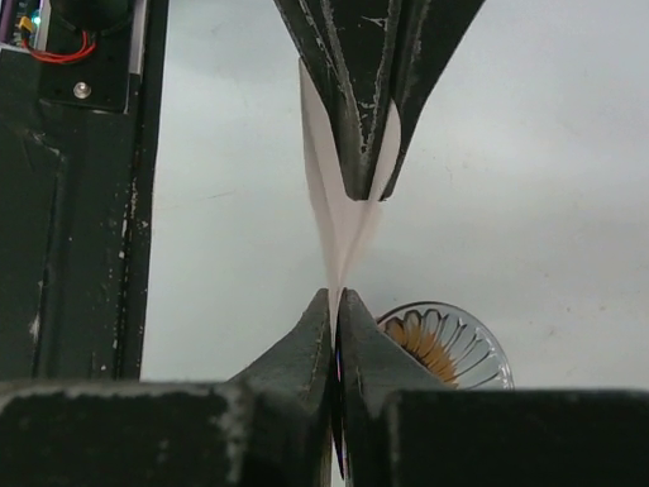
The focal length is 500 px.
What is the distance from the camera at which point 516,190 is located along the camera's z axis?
1.862ft

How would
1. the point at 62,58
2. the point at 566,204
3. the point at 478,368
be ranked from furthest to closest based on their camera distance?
the point at 566,204 > the point at 62,58 > the point at 478,368

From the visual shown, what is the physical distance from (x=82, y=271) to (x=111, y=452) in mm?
438

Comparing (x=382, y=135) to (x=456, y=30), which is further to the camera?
(x=382, y=135)

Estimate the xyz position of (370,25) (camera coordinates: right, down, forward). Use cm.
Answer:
(1.0, -4.9, 11.0)

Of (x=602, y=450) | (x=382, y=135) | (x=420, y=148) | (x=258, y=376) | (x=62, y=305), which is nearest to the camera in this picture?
(x=602, y=450)

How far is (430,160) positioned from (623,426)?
53.3cm

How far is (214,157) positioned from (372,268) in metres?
0.190

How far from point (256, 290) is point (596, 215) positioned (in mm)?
424

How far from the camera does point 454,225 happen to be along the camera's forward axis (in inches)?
21.10

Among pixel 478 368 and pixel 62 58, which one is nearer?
pixel 478 368

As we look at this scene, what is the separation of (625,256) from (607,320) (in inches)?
3.46

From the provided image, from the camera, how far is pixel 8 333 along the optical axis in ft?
1.316

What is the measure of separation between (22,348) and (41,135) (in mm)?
182

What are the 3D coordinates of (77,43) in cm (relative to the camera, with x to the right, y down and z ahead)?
(-22.7, -18.4, 45.9)

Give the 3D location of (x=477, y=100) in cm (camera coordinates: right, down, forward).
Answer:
(18.2, -17.0, 57.9)

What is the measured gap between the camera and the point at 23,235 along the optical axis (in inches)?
16.47

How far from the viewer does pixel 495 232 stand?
549 millimetres

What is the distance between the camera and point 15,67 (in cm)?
44.4

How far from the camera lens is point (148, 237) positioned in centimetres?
45.2

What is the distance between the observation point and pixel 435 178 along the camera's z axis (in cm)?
54.2

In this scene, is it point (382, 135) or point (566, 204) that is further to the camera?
point (566, 204)

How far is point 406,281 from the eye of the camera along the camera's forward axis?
0.507 metres
